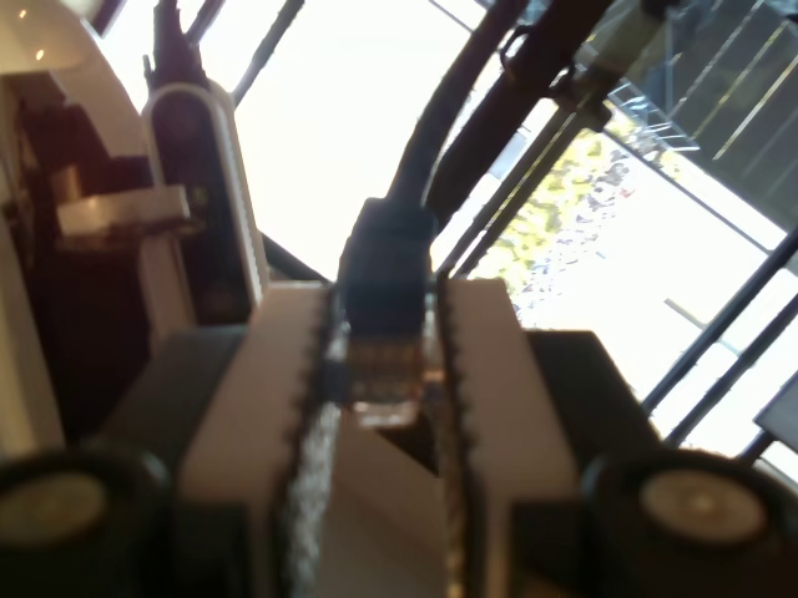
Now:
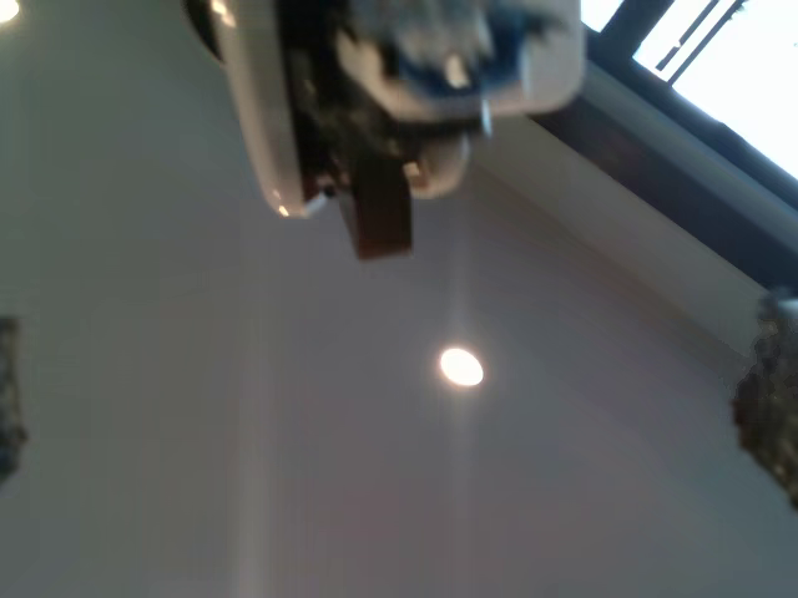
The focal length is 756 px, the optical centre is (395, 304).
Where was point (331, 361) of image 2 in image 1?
out of view
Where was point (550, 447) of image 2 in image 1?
out of view
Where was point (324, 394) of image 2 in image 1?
out of view
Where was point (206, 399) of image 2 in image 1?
out of view
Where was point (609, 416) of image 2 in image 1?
out of view
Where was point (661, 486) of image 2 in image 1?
out of view
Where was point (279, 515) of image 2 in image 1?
out of view
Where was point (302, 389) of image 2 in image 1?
out of view
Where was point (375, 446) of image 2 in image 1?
out of view
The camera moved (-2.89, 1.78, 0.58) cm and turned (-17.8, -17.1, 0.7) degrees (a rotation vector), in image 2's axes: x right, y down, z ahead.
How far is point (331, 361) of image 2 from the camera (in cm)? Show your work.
Match in image 1: out of view, so can't triangulate
Estimated depth ≈ 159.3 cm
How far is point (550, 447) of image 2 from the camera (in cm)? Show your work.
Match in image 1: out of view, so can't triangulate
Estimated depth ≈ 176.3 cm
